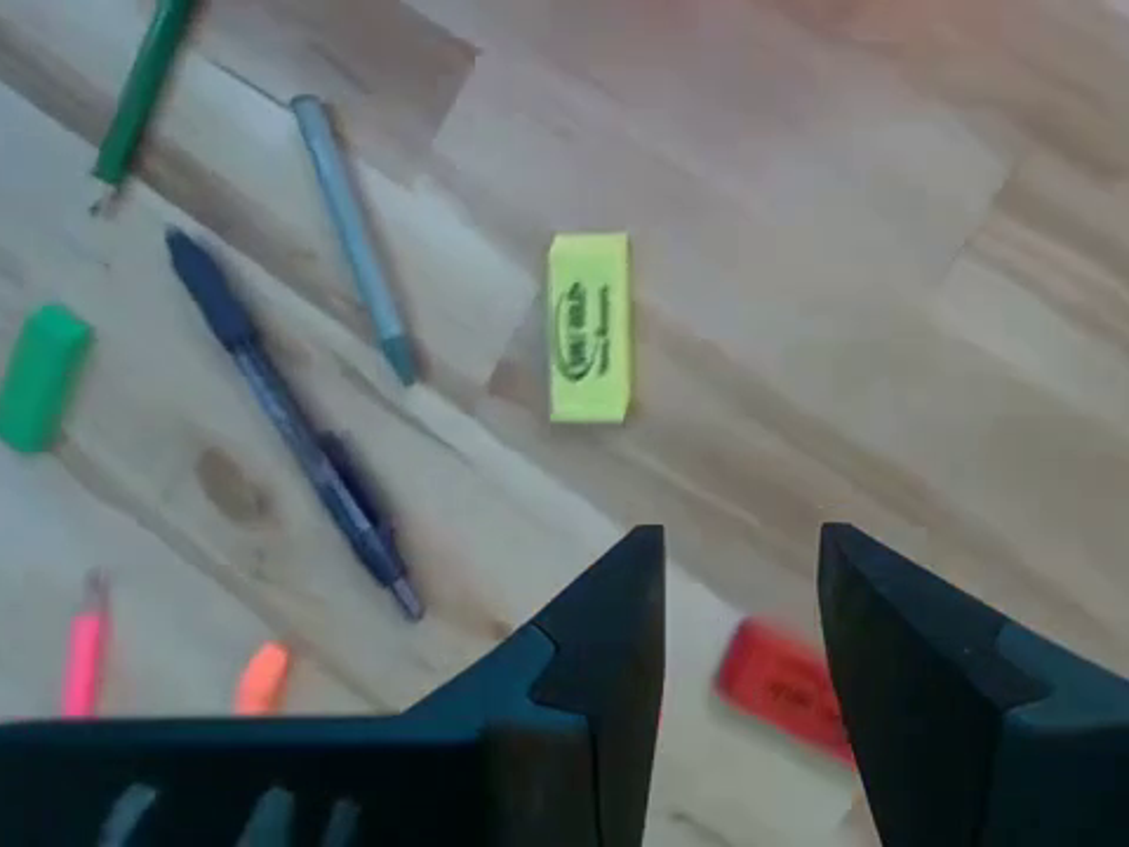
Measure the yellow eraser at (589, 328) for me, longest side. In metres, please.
I'd say 0.050 m.
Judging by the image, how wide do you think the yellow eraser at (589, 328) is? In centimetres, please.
Maybe 2.3 cm.
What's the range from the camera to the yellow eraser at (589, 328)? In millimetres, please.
I'd say 200 mm.
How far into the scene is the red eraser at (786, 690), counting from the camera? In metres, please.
It's about 0.194 m away.
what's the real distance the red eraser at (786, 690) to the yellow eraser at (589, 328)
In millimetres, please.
approx 106 mm
